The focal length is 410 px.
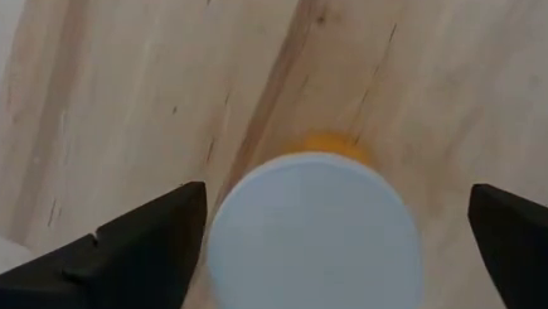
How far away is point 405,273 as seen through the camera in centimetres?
8.3

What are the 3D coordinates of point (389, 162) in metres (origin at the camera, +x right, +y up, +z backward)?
(0.040, -0.003, -0.137)

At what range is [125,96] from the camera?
0.14 meters

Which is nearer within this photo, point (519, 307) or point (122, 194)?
point (519, 307)

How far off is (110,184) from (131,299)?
0.09 m

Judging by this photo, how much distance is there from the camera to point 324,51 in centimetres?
13.2

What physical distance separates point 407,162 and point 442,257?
3.7 centimetres

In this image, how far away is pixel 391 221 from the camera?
0.268ft

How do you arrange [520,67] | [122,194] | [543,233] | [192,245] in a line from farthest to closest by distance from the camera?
[122,194]
[520,67]
[192,245]
[543,233]

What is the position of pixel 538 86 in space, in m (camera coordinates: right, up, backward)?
(0.087, 0.022, -0.126)

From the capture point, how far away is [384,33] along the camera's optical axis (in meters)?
0.13

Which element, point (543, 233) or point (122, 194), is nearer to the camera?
point (543, 233)

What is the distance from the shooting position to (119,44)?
0.459ft

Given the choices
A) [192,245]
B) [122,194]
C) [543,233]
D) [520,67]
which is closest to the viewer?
[543,233]

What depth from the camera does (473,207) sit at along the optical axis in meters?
0.10

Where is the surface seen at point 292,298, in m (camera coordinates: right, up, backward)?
(0.004, -0.030, -0.085)

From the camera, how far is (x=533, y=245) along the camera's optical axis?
7.8 cm

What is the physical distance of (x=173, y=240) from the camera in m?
0.09

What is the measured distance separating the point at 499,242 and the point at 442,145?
0.05 metres

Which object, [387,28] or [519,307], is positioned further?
[387,28]

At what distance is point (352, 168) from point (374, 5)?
0.07 m

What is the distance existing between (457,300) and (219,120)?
0.349 ft
